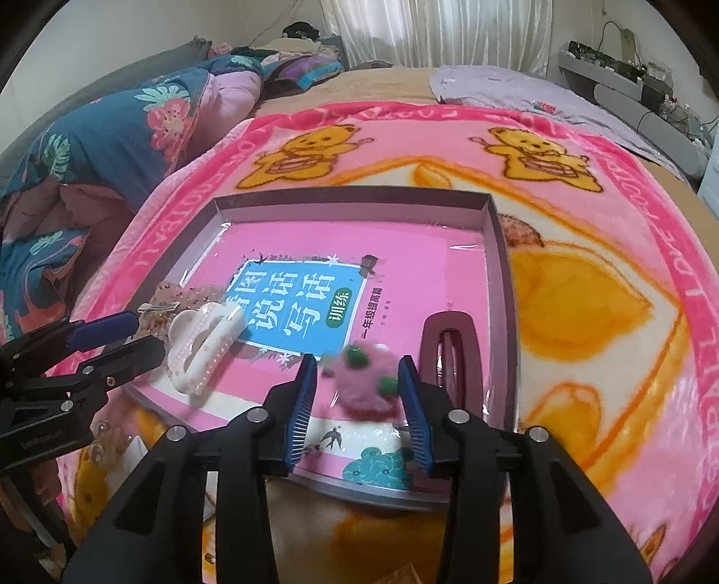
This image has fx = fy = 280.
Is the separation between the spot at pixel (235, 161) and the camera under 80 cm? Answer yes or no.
yes
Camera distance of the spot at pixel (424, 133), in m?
That's 0.383 m.
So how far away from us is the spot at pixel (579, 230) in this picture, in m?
0.209 m from the camera.
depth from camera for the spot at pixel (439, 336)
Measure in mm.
Somewhere near 154 mm.
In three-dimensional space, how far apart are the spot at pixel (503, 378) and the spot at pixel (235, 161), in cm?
About 53.8 cm, straight-line.
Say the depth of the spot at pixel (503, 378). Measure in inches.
5.0 in from the camera.
